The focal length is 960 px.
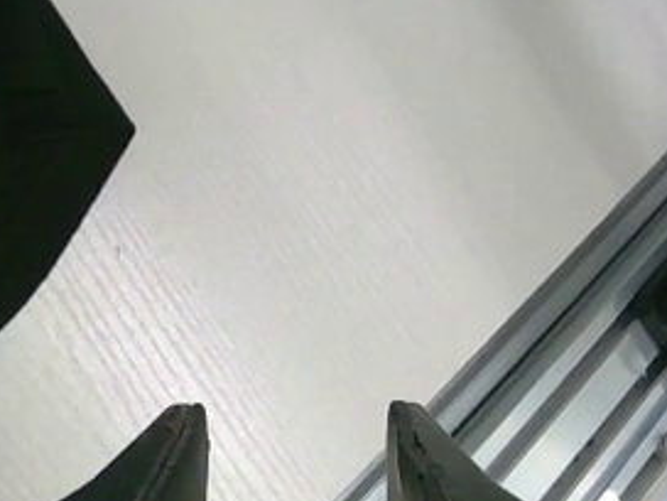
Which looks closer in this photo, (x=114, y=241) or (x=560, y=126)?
(x=114, y=241)

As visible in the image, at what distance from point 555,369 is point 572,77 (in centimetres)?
14.7

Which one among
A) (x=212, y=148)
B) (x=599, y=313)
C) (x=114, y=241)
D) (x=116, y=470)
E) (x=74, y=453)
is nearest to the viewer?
(x=116, y=470)

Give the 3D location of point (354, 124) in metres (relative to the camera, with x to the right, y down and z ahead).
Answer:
(0.008, -0.052, 0.406)

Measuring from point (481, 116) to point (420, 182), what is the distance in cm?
5.1

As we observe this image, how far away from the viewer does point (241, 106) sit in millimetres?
378

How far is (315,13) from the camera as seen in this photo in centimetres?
40.6

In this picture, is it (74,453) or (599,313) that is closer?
(74,453)

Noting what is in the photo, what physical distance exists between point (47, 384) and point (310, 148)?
0.14 meters

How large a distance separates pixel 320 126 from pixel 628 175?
0.598ft

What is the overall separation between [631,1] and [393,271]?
0.23 metres

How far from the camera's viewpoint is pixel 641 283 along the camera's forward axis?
0.48m

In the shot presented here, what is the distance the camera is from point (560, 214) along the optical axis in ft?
1.51

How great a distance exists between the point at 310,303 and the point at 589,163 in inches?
7.09

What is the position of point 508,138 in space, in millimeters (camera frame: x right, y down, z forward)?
(81, -51, 453)

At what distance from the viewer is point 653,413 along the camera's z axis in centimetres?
46.6

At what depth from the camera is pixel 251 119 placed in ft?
1.24

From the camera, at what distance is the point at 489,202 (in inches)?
17.29

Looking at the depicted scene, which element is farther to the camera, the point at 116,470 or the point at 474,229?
the point at 474,229

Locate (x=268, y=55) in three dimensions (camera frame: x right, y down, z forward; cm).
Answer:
(-2.7, -7.8, 39.0)

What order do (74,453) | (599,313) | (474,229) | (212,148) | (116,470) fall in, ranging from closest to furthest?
(116,470), (74,453), (212,148), (474,229), (599,313)

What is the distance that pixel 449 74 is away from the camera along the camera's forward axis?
0.44 metres

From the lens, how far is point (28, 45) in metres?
0.32
